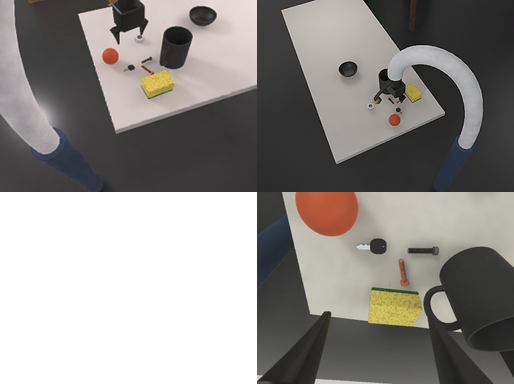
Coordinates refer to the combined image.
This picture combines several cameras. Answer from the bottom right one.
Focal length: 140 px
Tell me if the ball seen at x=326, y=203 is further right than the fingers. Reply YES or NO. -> NO
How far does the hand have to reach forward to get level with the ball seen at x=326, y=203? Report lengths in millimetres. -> 60mm
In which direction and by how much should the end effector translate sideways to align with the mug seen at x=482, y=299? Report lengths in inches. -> 4.2in to the right
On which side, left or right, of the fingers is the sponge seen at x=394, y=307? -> right
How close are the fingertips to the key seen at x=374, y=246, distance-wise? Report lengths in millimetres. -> 115mm
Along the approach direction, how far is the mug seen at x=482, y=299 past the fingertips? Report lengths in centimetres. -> 3.6cm
